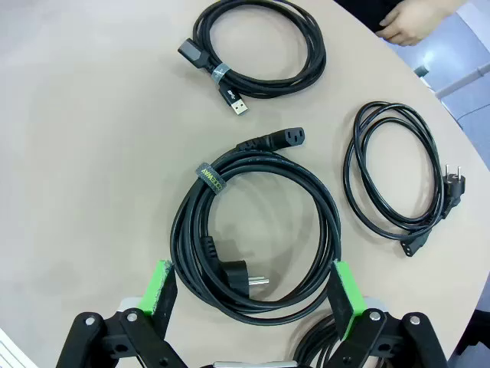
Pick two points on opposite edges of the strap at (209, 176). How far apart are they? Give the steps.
Real size ≈ 2.8 cm
Opposite edges: (199, 166), (222, 189)
Size in pixels = √((222 - 199)² + (189 - 166)²) = 33 px
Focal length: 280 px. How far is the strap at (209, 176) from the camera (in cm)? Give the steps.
Depth = focal length × real size / size in pixels = 280 × 2.8 / 33 = 23.8 cm
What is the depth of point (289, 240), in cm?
26.3
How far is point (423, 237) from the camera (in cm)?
27.9
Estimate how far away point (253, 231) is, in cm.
25.8
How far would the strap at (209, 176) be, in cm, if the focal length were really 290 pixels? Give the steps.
Depth = focal length × real size / size in pixels = 290 × 2.8 / 33 = 24.6 cm
